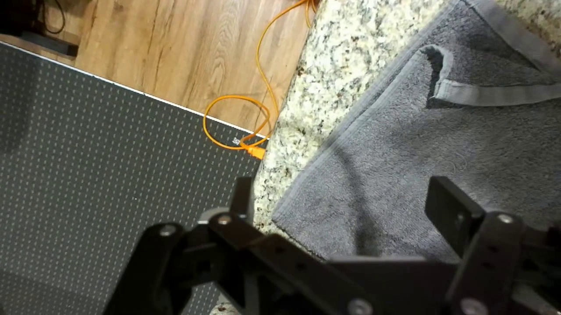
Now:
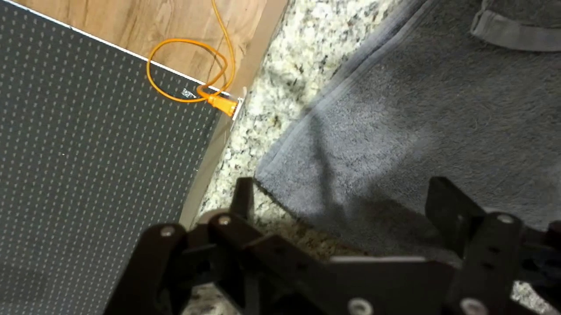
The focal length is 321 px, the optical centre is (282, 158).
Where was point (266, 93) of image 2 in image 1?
[277, 151]
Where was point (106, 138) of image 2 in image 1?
[170, 183]
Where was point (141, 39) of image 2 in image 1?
[199, 98]
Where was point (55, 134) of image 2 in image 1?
[130, 182]
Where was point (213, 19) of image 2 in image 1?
[258, 77]
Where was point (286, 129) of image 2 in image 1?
[296, 178]
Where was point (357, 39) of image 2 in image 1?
[346, 106]
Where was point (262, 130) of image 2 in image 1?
[276, 179]
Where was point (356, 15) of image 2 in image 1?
[343, 89]
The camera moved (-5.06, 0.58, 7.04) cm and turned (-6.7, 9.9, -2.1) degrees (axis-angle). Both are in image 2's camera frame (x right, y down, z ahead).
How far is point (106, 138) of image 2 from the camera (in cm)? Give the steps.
Match in image 1: (170, 183)
Lens distortion: small
Corrected for the turn = (170, 183) rotated by (6.7, -9.9, 2.1) degrees = (103, 140)
Shift in x = 103 - 106 = -3 px, too small to triangulate
Depth ≈ 109.5 cm
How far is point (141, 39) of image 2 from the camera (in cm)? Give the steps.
Match in image 1: (199, 98)
Lens distortion: small
Corrected for the turn = (199, 98) rotated by (6.7, -9.9, 2.1) degrees = (136, 48)
Shift in y = 48 - 39 = 9 px, too small to triangulate
Depth ≈ 99.9 cm
